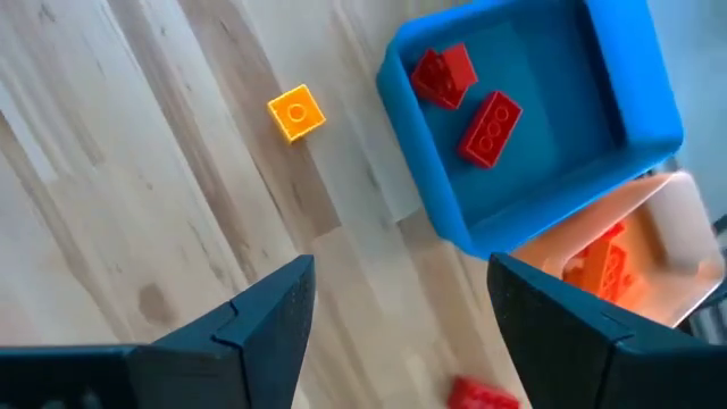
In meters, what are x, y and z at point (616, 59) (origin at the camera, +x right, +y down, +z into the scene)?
(0.253, -0.151, 0.374)

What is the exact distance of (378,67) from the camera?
0.327 meters

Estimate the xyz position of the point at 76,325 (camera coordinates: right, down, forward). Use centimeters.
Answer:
(-20.4, 8.3, 25.4)

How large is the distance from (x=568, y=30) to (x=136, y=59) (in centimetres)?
41.1

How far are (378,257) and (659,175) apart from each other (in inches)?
11.45

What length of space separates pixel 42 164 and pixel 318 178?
0.190 metres

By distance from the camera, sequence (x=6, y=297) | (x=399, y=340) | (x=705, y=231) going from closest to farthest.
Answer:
(x=6, y=297)
(x=399, y=340)
(x=705, y=231)

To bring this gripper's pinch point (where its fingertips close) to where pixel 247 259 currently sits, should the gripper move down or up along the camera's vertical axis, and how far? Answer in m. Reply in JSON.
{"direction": "down", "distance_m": 0.023}

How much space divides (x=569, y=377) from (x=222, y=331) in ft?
0.213

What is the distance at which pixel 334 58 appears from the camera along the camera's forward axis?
31.4 cm

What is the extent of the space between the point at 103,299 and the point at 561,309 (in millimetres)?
298

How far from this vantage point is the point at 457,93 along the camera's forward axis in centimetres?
31.8

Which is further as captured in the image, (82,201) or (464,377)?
(464,377)

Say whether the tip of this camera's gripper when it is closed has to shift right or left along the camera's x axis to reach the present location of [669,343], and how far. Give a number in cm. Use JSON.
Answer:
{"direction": "right", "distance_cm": 3.7}

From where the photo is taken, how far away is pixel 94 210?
0.258m

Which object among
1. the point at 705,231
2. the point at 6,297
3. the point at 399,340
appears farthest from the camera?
the point at 705,231

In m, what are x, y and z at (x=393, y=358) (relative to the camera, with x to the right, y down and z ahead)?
(0.022, 0.137, 0.331)

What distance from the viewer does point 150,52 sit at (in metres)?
0.269

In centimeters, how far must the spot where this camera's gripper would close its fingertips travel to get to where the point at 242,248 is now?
21.2

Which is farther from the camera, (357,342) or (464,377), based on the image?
(464,377)

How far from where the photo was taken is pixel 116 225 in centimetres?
26.2

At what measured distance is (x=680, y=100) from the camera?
44.6 cm

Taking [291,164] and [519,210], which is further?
[519,210]

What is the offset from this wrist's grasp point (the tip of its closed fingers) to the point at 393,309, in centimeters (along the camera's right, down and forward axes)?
(1.1, 7.4, 22.2)

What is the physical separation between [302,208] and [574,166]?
294 millimetres

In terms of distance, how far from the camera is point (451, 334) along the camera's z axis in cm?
35.0

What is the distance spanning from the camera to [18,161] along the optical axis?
24.4 centimetres
